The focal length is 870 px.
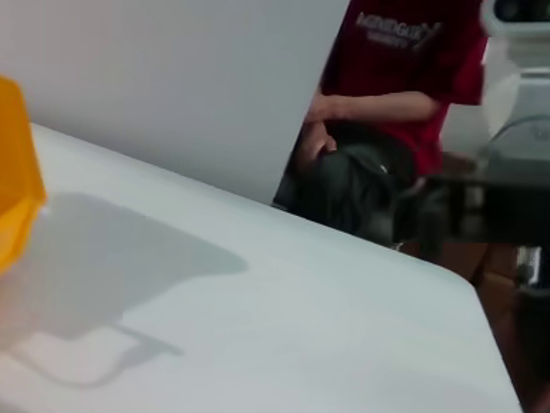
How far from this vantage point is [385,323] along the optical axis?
657 mm

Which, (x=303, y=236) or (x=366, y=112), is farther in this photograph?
(x=366, y=112)

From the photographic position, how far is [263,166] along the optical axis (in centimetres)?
82.5

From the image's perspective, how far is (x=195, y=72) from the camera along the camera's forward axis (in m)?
0.797

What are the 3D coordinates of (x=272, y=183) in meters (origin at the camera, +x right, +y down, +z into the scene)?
(-0.003, -0.022, 0.832)

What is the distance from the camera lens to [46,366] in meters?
0.453

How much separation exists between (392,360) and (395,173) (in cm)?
140.7

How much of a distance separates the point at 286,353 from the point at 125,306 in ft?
0.353

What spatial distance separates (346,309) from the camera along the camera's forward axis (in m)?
0.657

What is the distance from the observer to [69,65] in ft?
2.625

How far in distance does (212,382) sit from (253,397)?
25 millimetres

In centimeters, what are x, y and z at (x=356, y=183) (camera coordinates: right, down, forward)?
(17.2, -4.9, 187.1)

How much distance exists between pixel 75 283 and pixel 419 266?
0.362 meters

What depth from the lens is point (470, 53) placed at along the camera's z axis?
2041 mm

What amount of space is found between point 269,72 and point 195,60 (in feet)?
0.226

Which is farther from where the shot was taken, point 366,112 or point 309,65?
point 366,112

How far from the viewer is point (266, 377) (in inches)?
20.60

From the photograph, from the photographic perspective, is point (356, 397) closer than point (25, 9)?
Yes

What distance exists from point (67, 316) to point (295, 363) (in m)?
0.146

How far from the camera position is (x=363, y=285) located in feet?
2.338

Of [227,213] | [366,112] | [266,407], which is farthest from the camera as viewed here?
[366,112]

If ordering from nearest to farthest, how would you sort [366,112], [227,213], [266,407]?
[266,407] < [227,213] < [366,112]

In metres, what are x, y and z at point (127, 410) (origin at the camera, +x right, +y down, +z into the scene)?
(-0.075, 0.105, 0.444)
